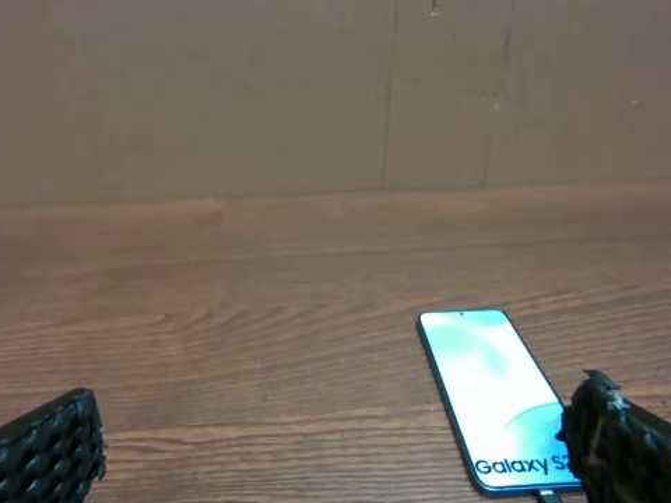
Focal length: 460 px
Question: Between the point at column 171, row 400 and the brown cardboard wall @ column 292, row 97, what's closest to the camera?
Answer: The point at column 171, row 400.

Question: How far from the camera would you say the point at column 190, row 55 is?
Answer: 0.526 m.

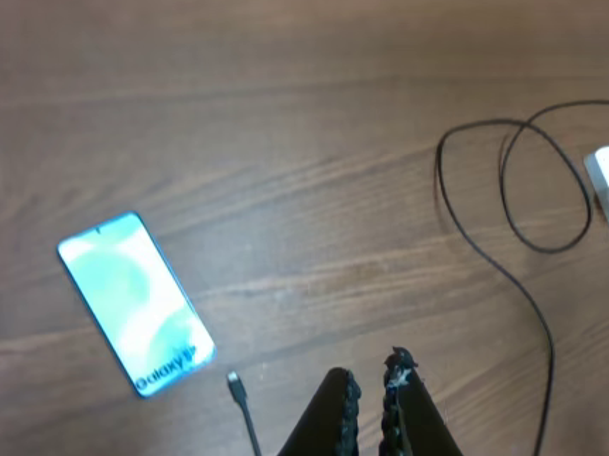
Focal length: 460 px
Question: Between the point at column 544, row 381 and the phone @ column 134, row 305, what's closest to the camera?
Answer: The phone @ column 134, row 305.

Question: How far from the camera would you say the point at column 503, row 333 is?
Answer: 0.541 m.

